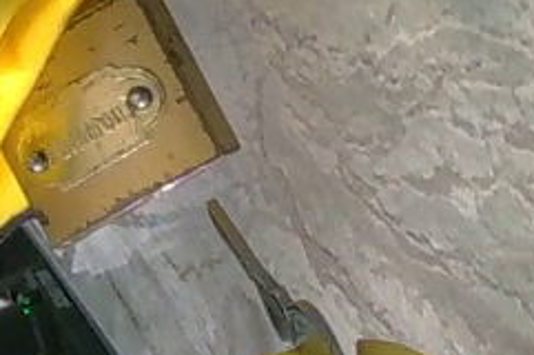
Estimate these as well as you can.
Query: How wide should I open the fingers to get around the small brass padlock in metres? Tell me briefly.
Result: Best guess: 0.029 m.
